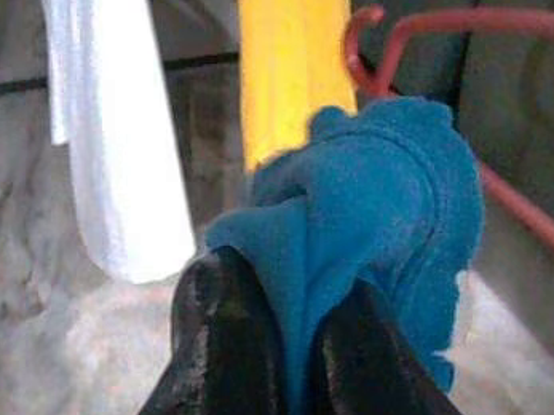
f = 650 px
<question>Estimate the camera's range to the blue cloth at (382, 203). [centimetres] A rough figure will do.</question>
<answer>Roughly 9 centimetres.</answer>
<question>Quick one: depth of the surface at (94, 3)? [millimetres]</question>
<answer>Close to 643 millimetres.</answer>
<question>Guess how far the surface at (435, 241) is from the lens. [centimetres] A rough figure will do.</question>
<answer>Maybe 10 centimetres.</answer>
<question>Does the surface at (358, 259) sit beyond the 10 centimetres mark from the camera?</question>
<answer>no</answer>
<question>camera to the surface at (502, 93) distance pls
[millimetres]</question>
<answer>I'd estimate 1045 millimetres.</answer>
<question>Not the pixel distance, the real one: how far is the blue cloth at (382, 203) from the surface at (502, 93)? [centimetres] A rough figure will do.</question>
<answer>Estimated: 103 centimetres.</answer>
